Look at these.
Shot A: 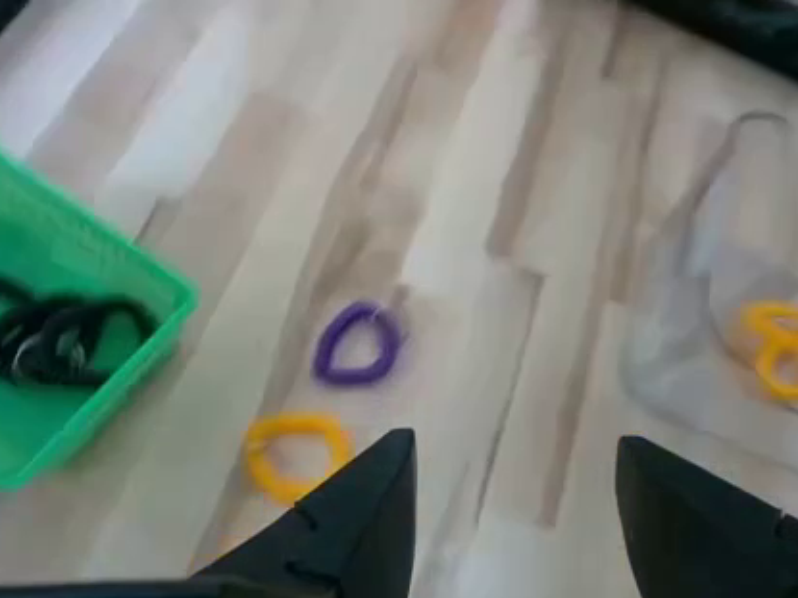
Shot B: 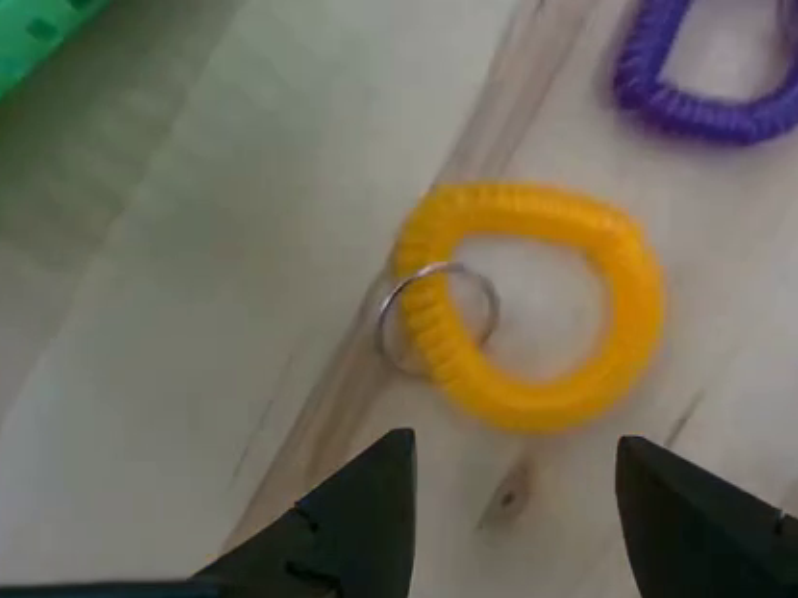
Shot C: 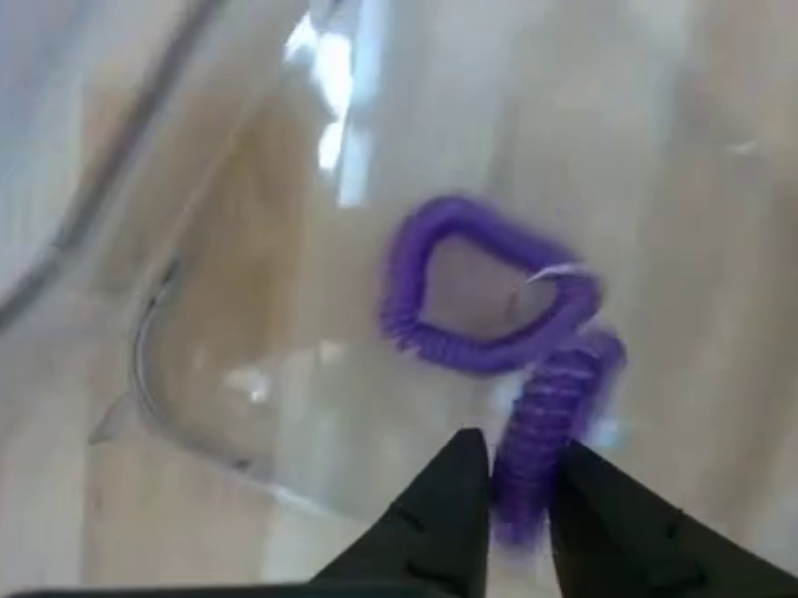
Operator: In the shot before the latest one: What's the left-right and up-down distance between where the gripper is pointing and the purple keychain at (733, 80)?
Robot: Right: 4.6 cm and up: 6.5 cm
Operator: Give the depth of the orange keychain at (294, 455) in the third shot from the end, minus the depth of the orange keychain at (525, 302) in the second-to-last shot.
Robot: 20.2 cm
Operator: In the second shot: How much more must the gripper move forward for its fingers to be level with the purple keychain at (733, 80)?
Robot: 4.6 cm
